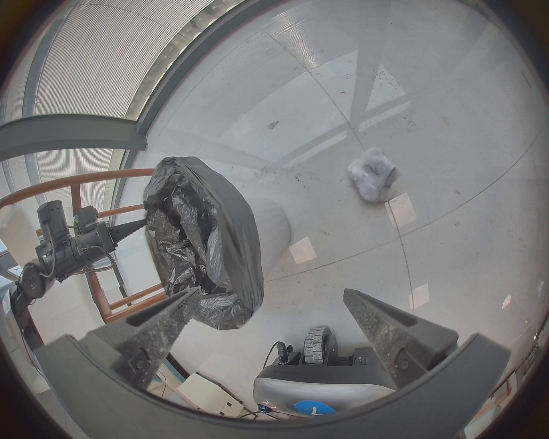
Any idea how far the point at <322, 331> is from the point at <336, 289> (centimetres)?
13.5 cm
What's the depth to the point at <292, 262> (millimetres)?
413 mm
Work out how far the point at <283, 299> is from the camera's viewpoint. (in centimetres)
44.6 cm
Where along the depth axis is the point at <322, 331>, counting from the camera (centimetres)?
35.9 cm
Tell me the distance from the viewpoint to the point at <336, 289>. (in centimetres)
37.4 cm
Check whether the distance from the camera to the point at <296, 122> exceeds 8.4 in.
yes
